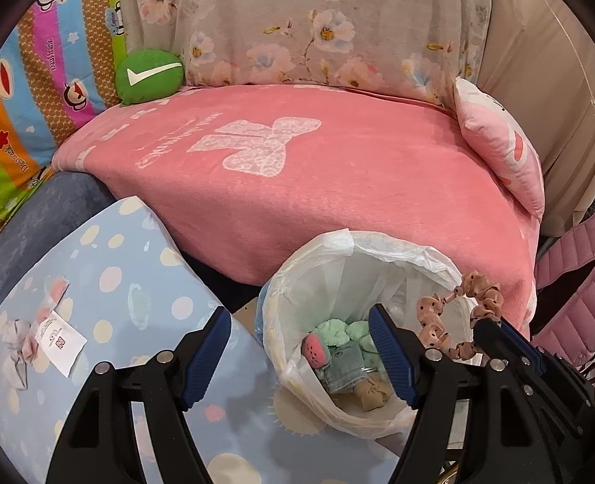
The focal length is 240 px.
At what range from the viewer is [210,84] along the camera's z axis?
88.6 cm

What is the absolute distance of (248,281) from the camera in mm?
467

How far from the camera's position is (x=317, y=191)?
336 mm

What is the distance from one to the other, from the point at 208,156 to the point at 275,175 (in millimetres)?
139

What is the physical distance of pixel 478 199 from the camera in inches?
13.57

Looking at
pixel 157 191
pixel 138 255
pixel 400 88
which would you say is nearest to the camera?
pixel 138 255

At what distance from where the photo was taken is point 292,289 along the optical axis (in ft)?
0.949

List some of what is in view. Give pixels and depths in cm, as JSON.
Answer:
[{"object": "green plush", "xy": [338, 341], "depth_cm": 40.1}, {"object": "dotted table", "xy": [142, 264], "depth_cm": 29.0}, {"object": "bin", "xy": [317, 248], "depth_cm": 28.9}]

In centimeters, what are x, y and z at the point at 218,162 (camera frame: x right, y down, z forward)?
(-13.5, -13.6, 37.6)

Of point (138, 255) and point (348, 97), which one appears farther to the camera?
point (348, 97)

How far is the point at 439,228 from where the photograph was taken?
0.975ft

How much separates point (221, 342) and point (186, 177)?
1.136 feet

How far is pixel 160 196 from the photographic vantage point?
1.325ft

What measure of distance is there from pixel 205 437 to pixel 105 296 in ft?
0.752

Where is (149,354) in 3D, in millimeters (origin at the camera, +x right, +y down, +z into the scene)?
(-165, 124, 207)

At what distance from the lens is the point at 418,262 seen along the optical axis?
28.4cm

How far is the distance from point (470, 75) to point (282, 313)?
2.984 feet
